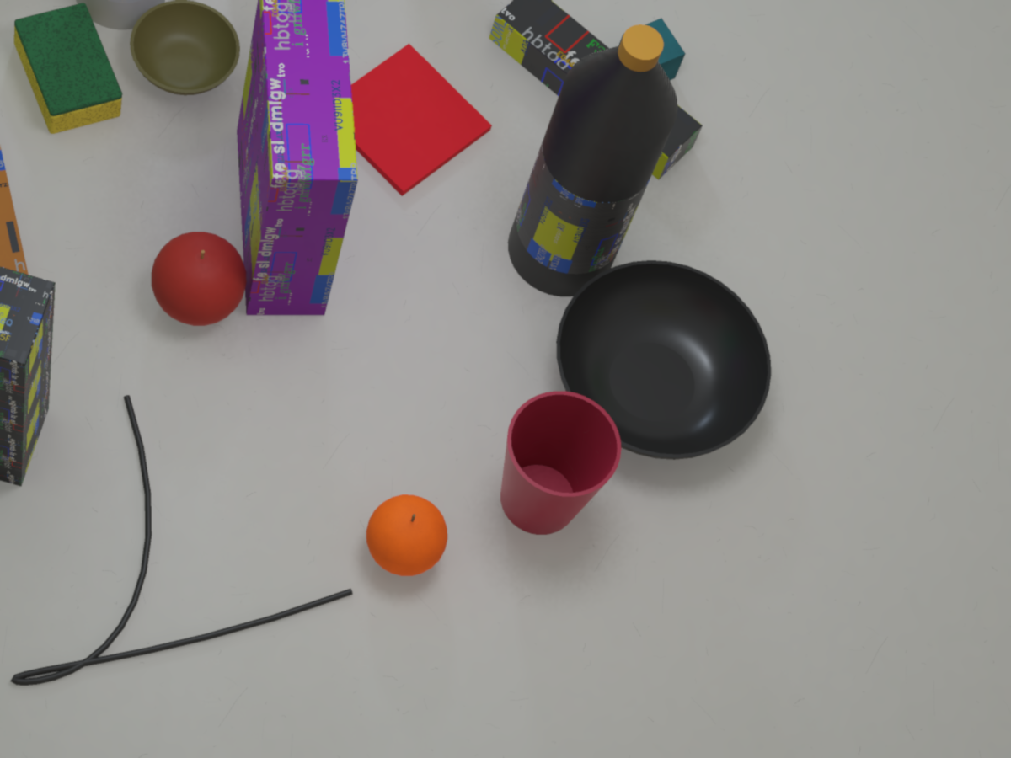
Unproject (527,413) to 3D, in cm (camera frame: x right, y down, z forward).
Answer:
(1.7, 2.6, 203.3)

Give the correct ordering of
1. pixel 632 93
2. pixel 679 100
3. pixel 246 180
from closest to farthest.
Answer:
pixel 632 93 → pixel 246 180 → pixel 679 100

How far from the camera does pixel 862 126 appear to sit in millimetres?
2313

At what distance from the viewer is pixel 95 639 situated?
1.992 metres

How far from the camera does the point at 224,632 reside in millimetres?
2007

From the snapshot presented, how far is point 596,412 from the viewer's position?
203.4cm

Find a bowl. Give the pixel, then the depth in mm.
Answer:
(665, 357), 2175 mm

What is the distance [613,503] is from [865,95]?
0.462 metres

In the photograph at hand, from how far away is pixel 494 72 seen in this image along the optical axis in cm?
227.2

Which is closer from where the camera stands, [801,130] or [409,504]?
[409,504]

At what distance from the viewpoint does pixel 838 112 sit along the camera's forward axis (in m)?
2.315

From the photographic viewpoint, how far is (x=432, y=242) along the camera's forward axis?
2189mm

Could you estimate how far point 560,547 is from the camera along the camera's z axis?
2.090 meters

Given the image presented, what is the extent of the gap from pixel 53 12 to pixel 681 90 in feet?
1.742

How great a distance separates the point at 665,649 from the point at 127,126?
608 millimetres

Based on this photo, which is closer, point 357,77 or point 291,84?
point 291,84

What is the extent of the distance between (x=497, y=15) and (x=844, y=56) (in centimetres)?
31.5

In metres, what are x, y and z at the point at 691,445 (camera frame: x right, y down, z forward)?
(0.147, 0.053, 2.127)
